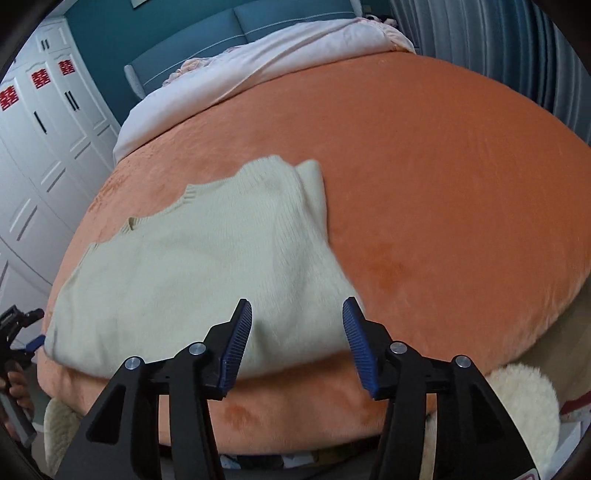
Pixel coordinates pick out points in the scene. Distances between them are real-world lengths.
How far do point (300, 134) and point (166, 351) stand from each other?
35.5cm

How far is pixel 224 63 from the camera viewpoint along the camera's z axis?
731mm

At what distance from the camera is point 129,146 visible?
800 millimetres

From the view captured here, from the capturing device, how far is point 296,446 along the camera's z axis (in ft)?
0.378

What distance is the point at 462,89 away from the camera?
0.373m

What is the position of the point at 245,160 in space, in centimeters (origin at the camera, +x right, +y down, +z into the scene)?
(-8.4, -14.3, 34.5)

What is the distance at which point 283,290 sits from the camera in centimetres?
14.5

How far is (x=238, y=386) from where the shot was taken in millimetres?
150

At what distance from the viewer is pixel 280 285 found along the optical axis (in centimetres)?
14.8

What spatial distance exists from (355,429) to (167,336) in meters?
0.154

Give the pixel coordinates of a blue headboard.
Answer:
(222,41)

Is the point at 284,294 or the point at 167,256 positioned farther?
the point at 167,256

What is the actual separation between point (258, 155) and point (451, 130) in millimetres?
316

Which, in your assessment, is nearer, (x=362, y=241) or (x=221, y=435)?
(x=221, y=435)

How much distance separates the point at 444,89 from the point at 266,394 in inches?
26.80

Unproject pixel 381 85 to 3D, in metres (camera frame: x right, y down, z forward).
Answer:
(0.211, -0.411, 0.440)

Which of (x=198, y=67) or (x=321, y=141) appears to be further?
(x=198, y=67)

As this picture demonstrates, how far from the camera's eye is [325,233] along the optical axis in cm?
19.9
